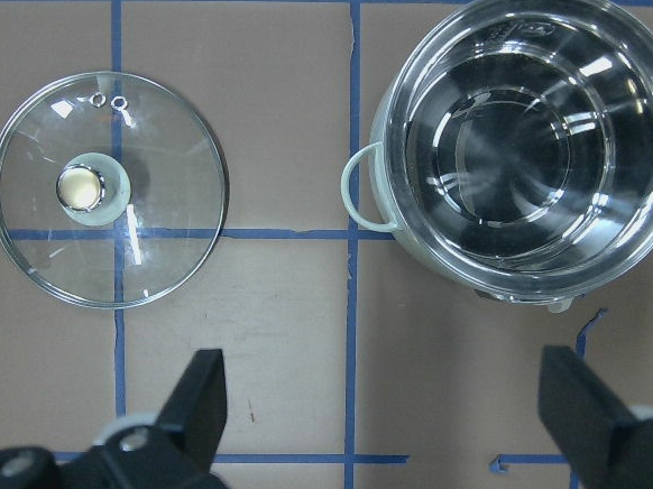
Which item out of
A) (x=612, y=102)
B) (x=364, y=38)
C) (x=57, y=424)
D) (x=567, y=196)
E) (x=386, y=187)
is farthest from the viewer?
(x=57, y=424)

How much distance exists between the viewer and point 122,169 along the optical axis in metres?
0.499

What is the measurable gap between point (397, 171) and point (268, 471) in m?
0.353

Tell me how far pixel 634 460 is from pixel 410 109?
13.33 inches

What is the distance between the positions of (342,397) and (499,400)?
16.4cm

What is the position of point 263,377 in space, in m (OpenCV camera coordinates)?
(-0.065, 0.138, 0.548)

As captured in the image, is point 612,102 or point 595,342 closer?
point 612,102

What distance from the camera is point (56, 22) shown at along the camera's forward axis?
0.527 metres

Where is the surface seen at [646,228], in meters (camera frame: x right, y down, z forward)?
(0.250, -0.013, 0.400)

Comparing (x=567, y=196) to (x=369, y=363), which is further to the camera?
(x=369, y=363)

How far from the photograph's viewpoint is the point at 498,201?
1.607 ft

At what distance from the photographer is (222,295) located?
1.782ft

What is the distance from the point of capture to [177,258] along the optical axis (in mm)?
539

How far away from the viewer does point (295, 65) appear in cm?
52.4

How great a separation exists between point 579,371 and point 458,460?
476 mm

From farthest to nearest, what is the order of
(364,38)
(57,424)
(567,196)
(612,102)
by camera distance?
1. (57,424)
2. (364,38)
3. (567,196)
4. (612,102)

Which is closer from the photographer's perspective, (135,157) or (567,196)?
(567,196)

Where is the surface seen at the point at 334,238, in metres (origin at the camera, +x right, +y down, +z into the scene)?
(0.009, -0.006, 0.536)

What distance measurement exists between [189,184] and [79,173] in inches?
4.04

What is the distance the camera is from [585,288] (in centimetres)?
40.5

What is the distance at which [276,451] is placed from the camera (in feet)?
1.817

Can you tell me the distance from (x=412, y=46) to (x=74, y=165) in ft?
1.108

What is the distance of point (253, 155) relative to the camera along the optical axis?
532 mm
